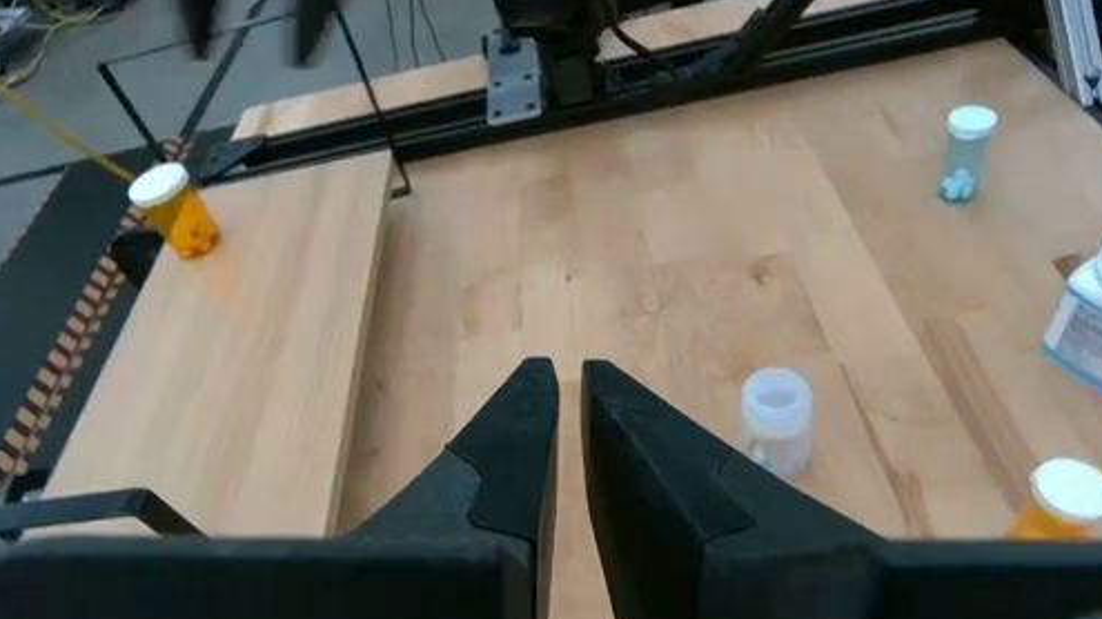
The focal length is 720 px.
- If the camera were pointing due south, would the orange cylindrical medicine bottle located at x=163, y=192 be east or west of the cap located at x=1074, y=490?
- East
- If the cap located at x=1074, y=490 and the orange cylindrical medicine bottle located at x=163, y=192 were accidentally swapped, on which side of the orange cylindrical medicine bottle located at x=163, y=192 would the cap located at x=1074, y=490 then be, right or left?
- Left
